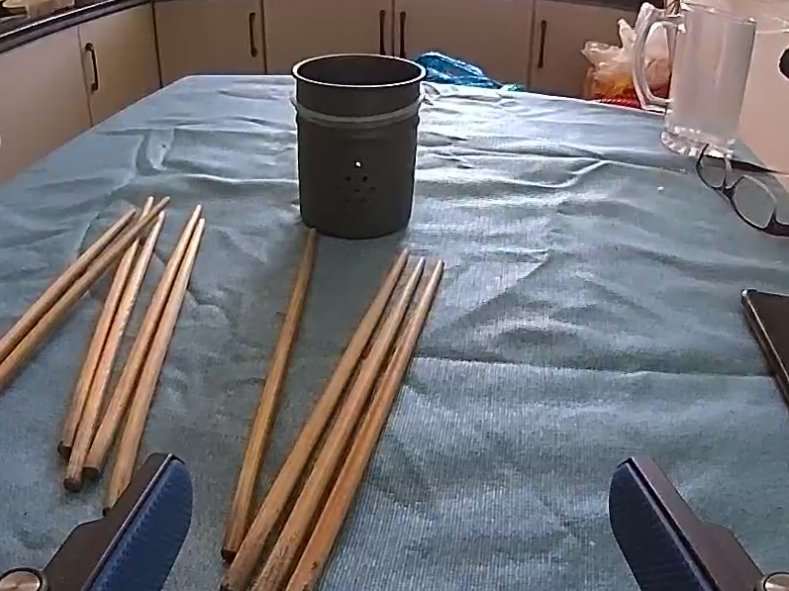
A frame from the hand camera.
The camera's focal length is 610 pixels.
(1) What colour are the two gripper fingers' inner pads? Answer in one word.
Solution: Blue
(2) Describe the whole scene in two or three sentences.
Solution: Several wooden chopsticks lie in loose groups on a cloth-covered table, with a dark cylindrical holder standing behind them. A clear glass mug, a pair of glasses and the edge of a dark flat object are on the right. Pale cupboards with dark handles are in the background, and two gripper fingers show at the bottom.
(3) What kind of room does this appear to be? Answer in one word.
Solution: Kitchen
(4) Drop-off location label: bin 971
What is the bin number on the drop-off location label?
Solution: The drop-off location is bin 971.
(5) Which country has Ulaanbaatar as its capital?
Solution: Ulaanbaatar is the capital of Mongolia.
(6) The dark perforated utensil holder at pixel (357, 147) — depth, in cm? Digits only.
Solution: 34.7
